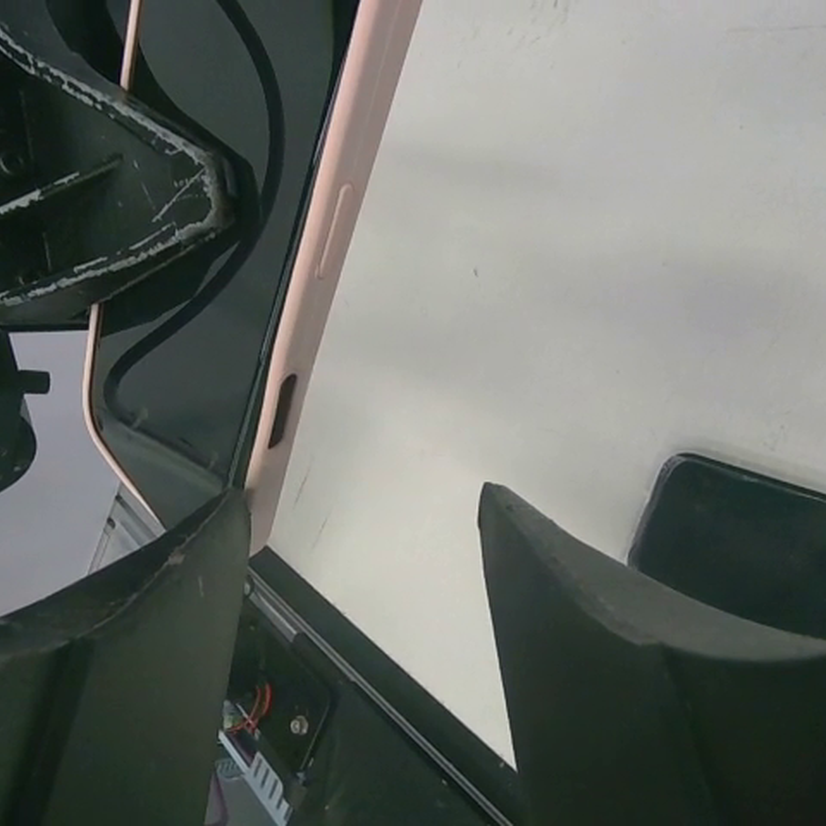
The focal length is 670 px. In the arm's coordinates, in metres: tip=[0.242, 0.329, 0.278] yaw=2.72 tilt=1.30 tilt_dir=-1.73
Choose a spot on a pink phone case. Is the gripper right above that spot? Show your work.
Pink phone case: pixel (374, 59)
Going straight down, the gripper lands at: (722, 574)
Error right in the picture: about 0.045 m, ignoring height (the point only appears left of the landing spot because of the viewpoint)
Error up in the picture: about 0.058 m
Picture right, in the arm's axes = (cos(yaw), sin(yaw)) = (cos(2.72), sin(2.72)) = (-0.912, 0.409)
Picture up, in the arm's axes = (-sin(yaw), cos(yaw)) = (-0.409, -0.912)
Move = error right * picture right + error up * picture up = 0.045 * (-0.912, 0.409) + 0.058 * (-0.409, -0.912) = (-0.065, -0.034) m
Target = tip + move = (0.242, 0.329) + (-0.065, -0.034) = (0.177, 0.295) m
Distance to move = sqrt((-0.065)^2 + (-0.034)^2) = 0.073 m
Lined up (within 0.02 m)? 0.073 >= 0.02, so no
